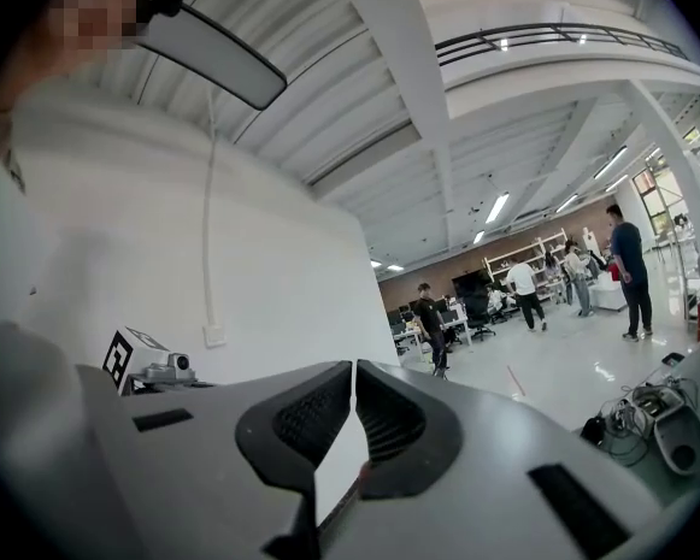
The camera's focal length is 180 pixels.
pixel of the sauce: Not in frame.
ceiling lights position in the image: [498, 207]
